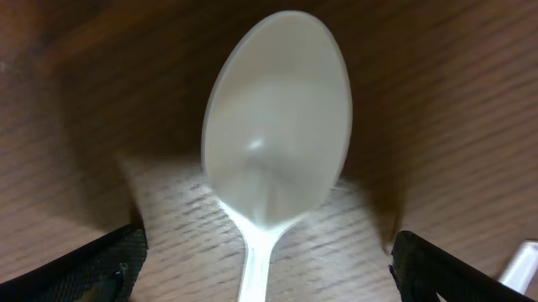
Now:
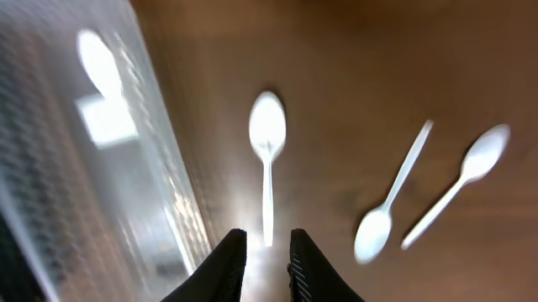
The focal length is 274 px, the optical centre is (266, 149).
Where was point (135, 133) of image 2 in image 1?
out of view
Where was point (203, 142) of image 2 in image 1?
out of view
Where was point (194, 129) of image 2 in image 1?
out of view
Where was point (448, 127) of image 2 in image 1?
out of view
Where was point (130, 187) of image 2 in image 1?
out of view
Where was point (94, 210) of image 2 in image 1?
out of view
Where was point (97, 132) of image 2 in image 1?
out of view
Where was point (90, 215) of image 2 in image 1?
out of view
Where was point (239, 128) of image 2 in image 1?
out of view
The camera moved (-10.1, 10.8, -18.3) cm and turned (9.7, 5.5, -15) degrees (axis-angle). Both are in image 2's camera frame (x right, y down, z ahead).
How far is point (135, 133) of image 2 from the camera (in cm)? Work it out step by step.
Same point in image 1: out of view, so can't triangulate
Depth by eye ~ 27.7 cm
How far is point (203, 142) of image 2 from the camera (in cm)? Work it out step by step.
Same point in image 1: out of view, so can't triangulate
Depth by eye ~ 28.3 cm
